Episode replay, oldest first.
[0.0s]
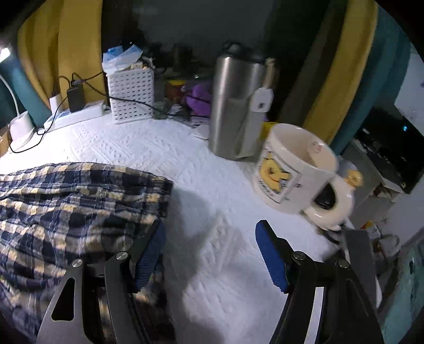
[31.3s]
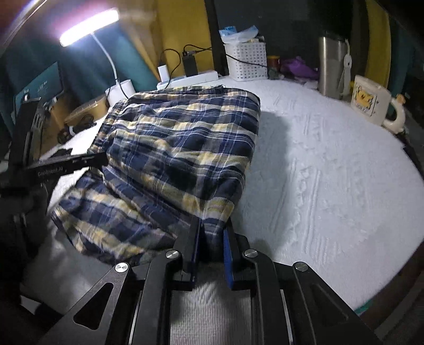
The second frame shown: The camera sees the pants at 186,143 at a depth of 15.4 centimeters.
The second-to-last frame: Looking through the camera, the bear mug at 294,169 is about 15.0 centimeters away.
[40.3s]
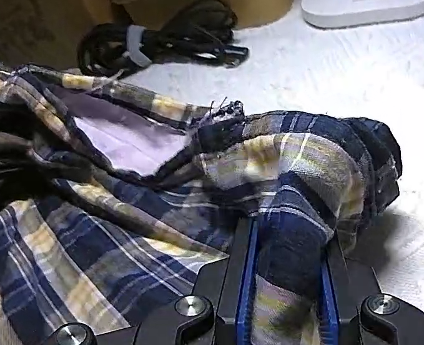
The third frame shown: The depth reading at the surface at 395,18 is 22.5 centimeters.
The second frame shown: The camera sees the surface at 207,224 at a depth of 10.8 centimeters.
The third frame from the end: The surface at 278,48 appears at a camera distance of 35.4 centimeters.
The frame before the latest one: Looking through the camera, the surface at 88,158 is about 17.0 centimeters away.
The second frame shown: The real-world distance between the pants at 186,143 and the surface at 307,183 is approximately 13.0 centimeters.
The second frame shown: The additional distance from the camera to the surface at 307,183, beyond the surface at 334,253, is 5.0 centimeters.
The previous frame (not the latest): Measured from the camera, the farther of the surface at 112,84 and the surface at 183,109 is the surface at 112,84.
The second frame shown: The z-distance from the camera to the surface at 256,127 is 17.2 centimeters.
